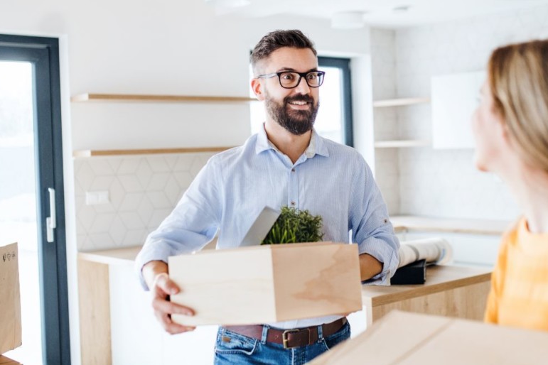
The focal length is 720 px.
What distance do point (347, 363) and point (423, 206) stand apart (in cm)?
524

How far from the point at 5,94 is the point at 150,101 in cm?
82

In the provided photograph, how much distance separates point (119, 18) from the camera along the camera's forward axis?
4.50 metres

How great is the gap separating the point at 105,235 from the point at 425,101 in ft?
8.61

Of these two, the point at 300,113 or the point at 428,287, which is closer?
the point at 300,113

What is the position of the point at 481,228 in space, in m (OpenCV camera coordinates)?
(1.41, 0.31, 4.84)

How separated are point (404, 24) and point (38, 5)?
2.95 m

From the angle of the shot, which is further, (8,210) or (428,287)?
(8,210)

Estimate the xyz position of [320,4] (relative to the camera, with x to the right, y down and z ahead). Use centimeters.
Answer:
(32, -120, 484)

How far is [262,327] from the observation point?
1.86 metres

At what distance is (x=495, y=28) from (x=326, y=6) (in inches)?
54.4

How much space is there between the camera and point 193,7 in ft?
15.8

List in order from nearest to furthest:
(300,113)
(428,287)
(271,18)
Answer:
1. (300,113)
2. (428,287)
3. (271,18)

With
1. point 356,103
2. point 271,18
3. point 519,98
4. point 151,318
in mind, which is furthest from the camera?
point 356,103

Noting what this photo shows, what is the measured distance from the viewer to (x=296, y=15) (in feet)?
17.6

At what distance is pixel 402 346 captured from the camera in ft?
2.97

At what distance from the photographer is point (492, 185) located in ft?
17.8

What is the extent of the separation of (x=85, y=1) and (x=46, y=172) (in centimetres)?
105

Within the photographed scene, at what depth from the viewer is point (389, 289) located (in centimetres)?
287

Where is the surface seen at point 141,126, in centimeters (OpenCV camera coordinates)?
(-83, -35, 460)

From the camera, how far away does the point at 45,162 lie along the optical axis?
4414mm

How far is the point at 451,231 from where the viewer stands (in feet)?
16.3
